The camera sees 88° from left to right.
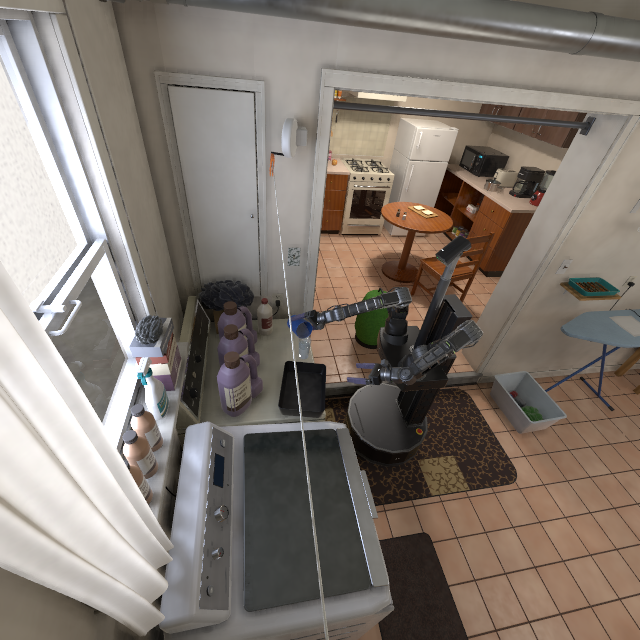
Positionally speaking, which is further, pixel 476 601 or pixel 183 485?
pixel 476 601

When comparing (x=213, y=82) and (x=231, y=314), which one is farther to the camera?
(x=231, y=314)

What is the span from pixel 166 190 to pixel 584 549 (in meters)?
3.19

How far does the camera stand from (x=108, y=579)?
551 mm

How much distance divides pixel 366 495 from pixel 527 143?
477.8cm

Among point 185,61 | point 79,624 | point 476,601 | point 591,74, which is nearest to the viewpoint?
point 79,624

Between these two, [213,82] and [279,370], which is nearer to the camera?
[213,82]

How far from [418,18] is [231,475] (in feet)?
5.82

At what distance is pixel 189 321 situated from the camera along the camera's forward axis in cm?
172.3

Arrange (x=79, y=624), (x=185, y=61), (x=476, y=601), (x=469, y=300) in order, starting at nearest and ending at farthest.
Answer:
(x=79, y=624), (x=185, y=61), (x=476, y=601), (x=469, y=300)

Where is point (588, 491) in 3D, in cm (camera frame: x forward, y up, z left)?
(237.7, -123.6, -193.4)

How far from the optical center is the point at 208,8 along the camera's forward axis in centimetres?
116.6

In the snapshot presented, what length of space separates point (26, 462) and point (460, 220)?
5.40m

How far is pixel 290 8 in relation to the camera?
1.08 metres

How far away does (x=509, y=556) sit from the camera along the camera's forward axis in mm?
2018

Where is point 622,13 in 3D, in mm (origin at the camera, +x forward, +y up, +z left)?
(1390, 1291, -1275)

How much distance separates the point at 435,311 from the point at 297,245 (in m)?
0.83

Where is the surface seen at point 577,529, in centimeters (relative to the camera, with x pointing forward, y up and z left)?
(217.3, -138.0, -169.6)

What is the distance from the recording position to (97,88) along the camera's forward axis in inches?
38.66

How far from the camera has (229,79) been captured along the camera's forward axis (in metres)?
1.29

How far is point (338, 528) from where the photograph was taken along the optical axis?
117.3 centimetres

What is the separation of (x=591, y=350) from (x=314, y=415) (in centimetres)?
296.2

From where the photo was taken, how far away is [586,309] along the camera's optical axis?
265.1 cm
